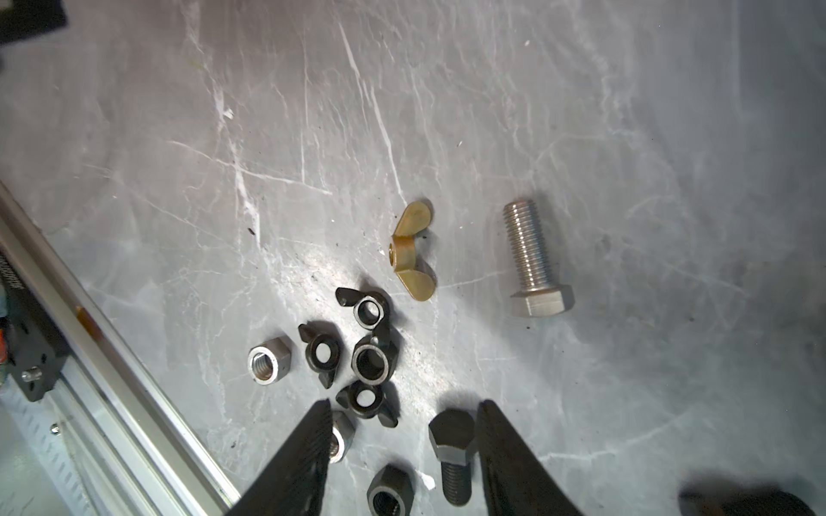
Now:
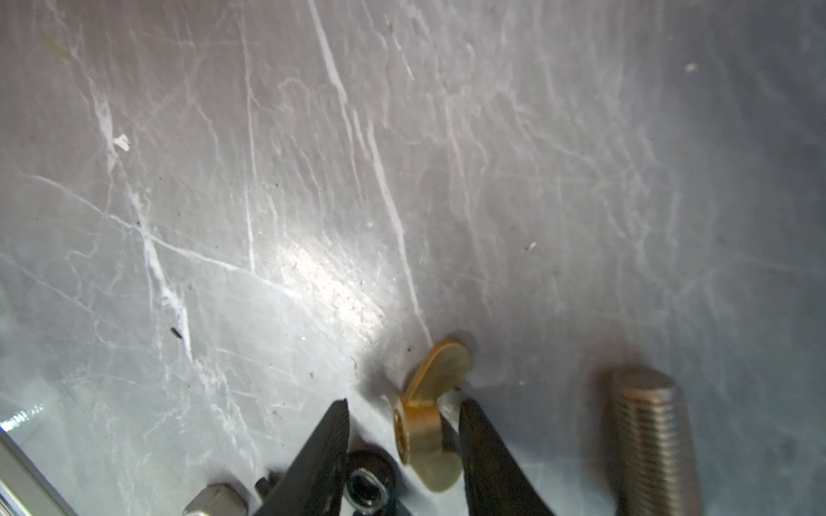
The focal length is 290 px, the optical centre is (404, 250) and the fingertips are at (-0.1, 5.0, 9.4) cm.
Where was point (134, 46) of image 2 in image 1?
[242, 59]
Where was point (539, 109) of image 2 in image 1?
[458, 70]
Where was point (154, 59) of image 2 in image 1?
[252, 65]
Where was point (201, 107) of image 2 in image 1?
[278, 88]
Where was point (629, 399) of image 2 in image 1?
[509, 211]
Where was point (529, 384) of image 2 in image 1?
[465, 227]
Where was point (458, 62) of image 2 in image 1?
[416, 51]
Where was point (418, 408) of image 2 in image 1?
[401, 237]
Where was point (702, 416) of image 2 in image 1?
[559, 229]
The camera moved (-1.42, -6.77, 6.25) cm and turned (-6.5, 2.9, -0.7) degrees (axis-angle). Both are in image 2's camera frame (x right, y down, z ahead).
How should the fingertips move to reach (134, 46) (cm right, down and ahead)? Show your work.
Match in image 1: (242, 59)
Lens distortion: small
Corrected for the turn = (242, 59) rotated by (6.5, -2.9, 0.7) degrees = (209, -2)
Shift in x = 209 − 134 = 75 px
Pixels from centre = 209 − 404 = -195 px
Depth = (focal length × move right − pixels from centre × move ahead) / shift = (290 × (-1.42) − (-195) × 6.25) / 75 = (-411.8 − (-1218.75)) / 75 = 806.95 / 75 = 10.8 cm
Right of the camera ≈ -10.1 cm
Down from the camera ≈ -7.2 cm
Offset = (right, down, depth) − fingertips = (-10.1, -7.2, 10.8) − (-0.1, 5.0, 9.4) = (-10.0, -12.2, 1.4) cm
Would the fingertips close on that exact spot? no
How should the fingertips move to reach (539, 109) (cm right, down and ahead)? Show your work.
Match in image 1: (458, 70)
Lens distortion: small
Corrected for the turn = (458, 70) rotated by (6.5, -2.9, 0.7) degrees = (449, 23)
Shift in x = 449 − 539 = -90 px
Pixels from centre = 449 − 404 = 45 px
Depth = (focal length × move right − pixels from centre × move ahead) / shift = (290 × (-1.42) − 45 × 6.25) / (-90) = (-411.8 − 281.25) / (-90) = -693.05 / (-90) = 7.7 cm
Right of the camera ≈ 3.6 cm
Down from the camera ≈ -3.5 cm
Offset = (right, down, depth) − fingertips = (3.6, -3.5, 7.7) − (-0.1, 5.0, 9.4) = (3.7, -8.5, -1.7) cm
Would the fingertips close on that exact spot? no
